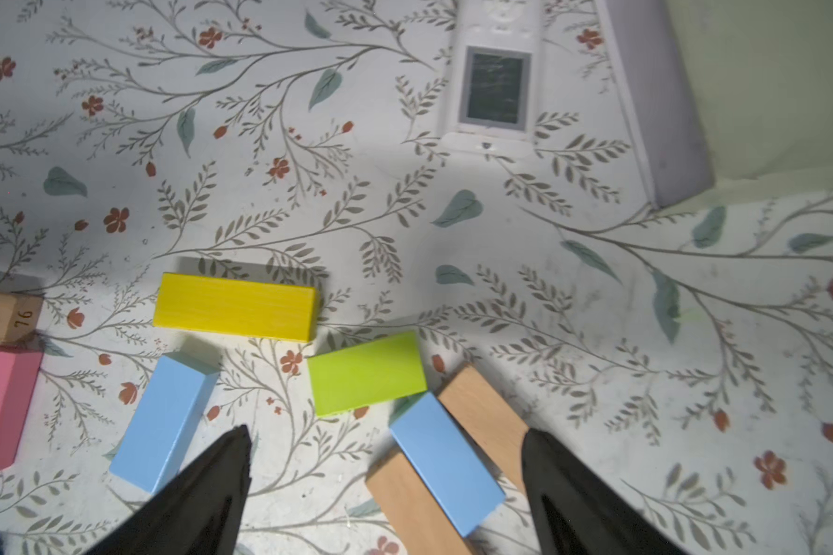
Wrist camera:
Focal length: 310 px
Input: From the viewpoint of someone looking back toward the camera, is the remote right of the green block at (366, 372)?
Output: no
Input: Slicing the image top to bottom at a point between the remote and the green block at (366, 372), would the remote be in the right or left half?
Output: right
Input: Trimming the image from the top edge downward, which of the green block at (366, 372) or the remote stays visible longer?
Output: the green block
